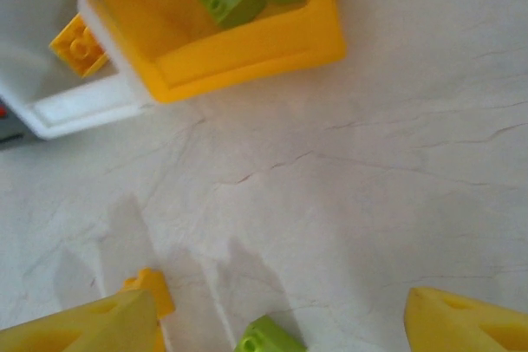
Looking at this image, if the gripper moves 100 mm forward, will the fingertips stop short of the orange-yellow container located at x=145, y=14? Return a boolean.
true
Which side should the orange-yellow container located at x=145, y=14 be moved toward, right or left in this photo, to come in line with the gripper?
right
